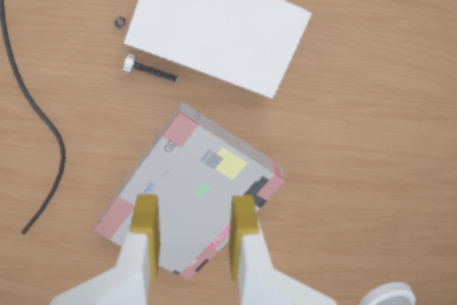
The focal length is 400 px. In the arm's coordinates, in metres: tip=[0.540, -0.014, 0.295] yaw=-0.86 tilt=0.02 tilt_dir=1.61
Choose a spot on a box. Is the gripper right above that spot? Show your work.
Box: at (215, 24)
Going straight down, the gripper lands at: (202, 37)
Offset right in the image ≈ 0.011 m
Offset up in the image ≈ 0.011 m
Image right, in the arm's axes = (cos(yaw), sin(yaw)) = (cos(-0.86), sin(-0.86)) = (0.652, -0.758)
Image up, in the arm's axes = (-sin(yaw), cos(yaw)) = (0.758, 0.652)
Move = offset right * image right + offset up * image up = 0.011 * (0.652, -0.758) + 0.011 * (0.758, 0.652) = (0.016, -0.001) m
New position = tip + move = (0.540, -0.014) + (0.016, -0.001) = (0.556, -0.015) m
Distance to move = sqrt(0.016^2 + (-0.001)^2) = 0.016 m
Lined up (within 0.02 m)? 0.016 < 0.02, so yes
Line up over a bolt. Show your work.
Bolt: at (146, 68)
Going straight down, the gripper lands at: (202, 37)
Offset right in the image ≈ -0.050 m
Offset up in the image ≈ -0.034 m
Image right, in the arm's axes = (cos(yaw), sin(yaw)) = (cos(-0.86), sin(-0.86)) = (0.652, -0.758)
Image up, in the arm's axes = (-sin(yaw), cos(yaw)) = (0.758, 0.652)
Move = offset right * image right + offset up * image up = -0.050 * (0.652, -0.758) + (-0.034) * (0.758, 0.652) = (-0.058, 0.016) m
New position = tip + move = (0.540, -0.014) + (-0.058, 0.016) = (0.482, 0.002) m
Distance to move = sqrt((-0.058)^2 + 0.016^2) = 0.060 m
Lined up before moving (within 0.02 m)? 0.060 >= 0.02, so no
